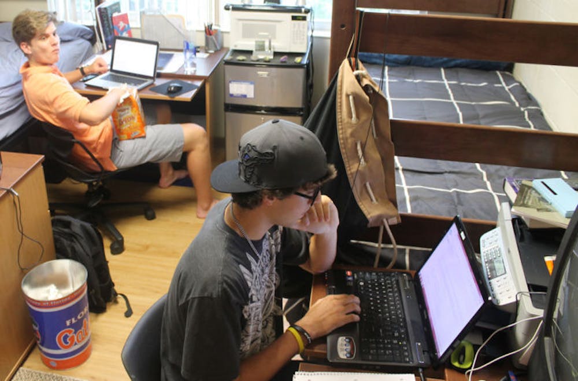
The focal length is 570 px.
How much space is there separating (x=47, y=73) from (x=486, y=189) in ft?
6.84

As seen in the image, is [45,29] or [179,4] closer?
[45,29]

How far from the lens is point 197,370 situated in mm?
1294

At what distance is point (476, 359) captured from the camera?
139 cm

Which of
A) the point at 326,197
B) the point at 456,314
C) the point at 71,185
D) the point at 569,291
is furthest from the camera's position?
the point at 71,185

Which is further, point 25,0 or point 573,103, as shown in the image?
point 25,0

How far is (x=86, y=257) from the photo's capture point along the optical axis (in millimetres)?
2475

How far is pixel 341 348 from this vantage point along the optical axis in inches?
56.2

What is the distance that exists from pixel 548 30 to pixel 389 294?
0.84 meters

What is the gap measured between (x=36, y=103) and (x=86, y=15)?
1.57 m

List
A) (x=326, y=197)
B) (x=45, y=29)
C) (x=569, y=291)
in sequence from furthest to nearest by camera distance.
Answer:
(x=45, y=29)
(x=326, y=197)
(x=569, y=291)

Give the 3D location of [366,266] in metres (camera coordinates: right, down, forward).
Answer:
(0.25, 0.25, 1.85)

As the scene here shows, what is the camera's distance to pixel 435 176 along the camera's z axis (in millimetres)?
2469

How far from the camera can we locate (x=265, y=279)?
1.51m

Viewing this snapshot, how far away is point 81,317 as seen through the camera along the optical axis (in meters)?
2.24

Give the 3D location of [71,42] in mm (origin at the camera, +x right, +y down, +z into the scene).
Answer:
(-1380, -939, 3619)

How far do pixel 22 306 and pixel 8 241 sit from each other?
303 mm

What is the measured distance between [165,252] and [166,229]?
21 cm

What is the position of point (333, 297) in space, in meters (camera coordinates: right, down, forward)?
(0.12, 0.29, 1.53)

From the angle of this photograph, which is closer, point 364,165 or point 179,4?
point 364,165

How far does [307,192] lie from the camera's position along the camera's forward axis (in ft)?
4.47

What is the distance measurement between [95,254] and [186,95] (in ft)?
3.34

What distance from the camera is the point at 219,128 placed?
13.6 feet
